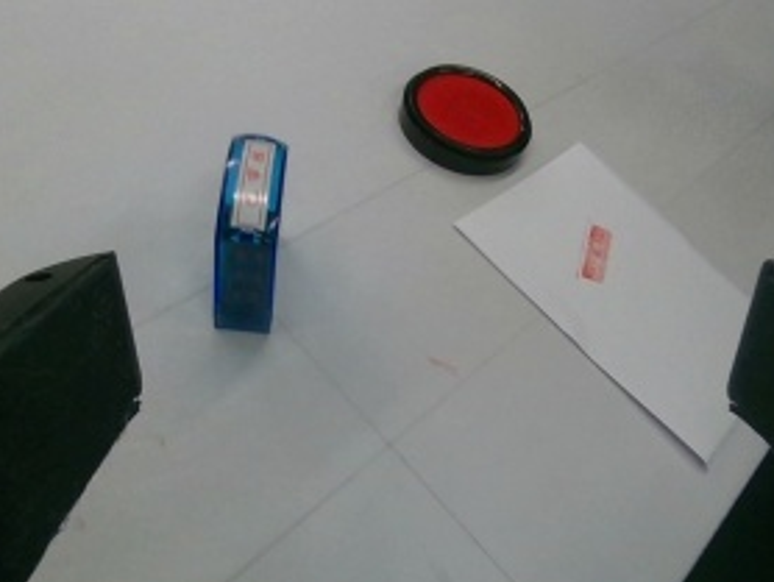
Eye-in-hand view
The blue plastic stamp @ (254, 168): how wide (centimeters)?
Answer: approximately 1.8 cm
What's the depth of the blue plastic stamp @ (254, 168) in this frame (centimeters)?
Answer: approximately 19.6 cm
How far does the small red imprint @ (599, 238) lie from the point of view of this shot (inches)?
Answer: approximately 11.8 in
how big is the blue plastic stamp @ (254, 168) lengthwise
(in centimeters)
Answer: approximately 6.9 cm
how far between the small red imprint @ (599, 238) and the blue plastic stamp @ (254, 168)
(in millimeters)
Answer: approximately 181 mm
